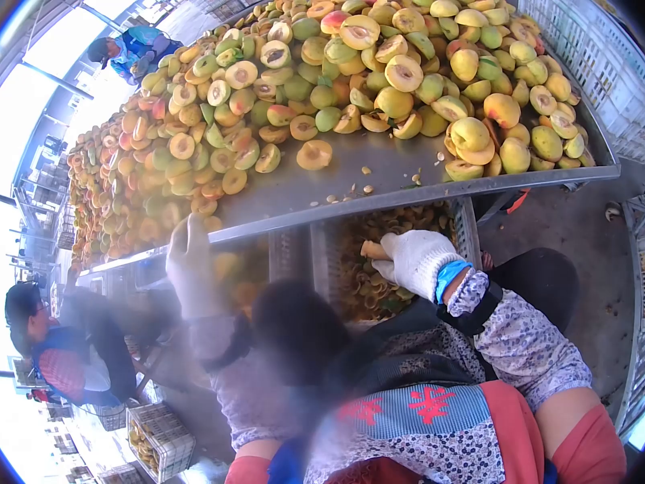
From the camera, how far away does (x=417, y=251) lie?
0.960 feet

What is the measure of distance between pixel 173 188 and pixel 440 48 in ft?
2.008

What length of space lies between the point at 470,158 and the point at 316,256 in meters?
0.371

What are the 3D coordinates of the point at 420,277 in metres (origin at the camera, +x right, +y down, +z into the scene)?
(0.118, 0.042, 0.280)

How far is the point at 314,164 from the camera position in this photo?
0.409 m

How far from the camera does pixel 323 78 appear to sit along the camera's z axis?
37.6 cm

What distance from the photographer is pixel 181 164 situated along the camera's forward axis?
1.470ft

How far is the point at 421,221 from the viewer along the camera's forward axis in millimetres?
596

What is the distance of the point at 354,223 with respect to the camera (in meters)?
0.640

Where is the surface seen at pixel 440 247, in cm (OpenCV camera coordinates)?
(14.8, 0.7, 28.8)

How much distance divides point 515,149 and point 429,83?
0.529 ft

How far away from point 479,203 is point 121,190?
1.015 metres

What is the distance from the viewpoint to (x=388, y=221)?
63.0 centimetres

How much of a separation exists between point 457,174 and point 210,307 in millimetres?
380

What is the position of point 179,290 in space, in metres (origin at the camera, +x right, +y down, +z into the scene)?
(-0.178, 0.059, 0.268)

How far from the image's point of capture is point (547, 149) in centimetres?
24.3

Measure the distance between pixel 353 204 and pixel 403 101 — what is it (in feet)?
0.615

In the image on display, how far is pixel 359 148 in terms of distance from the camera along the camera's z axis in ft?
1.416
